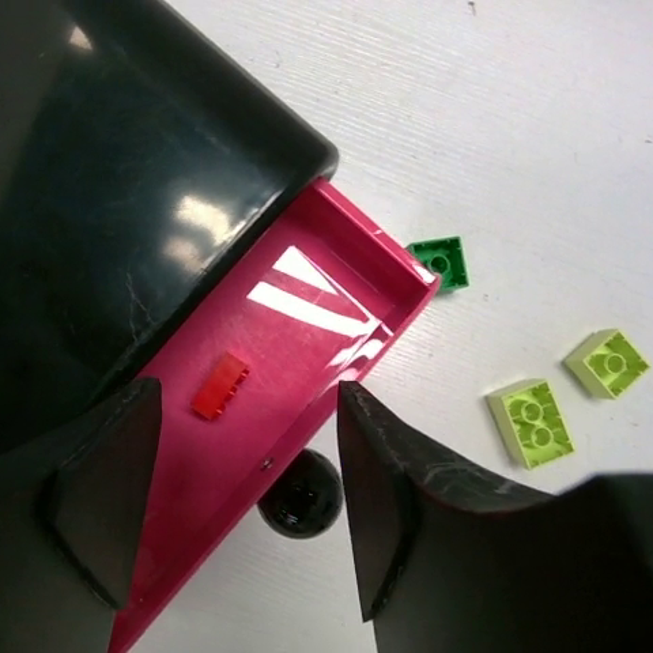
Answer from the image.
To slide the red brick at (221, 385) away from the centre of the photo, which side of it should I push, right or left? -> Right.
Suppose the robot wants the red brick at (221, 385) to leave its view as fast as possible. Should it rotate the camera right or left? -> Right.
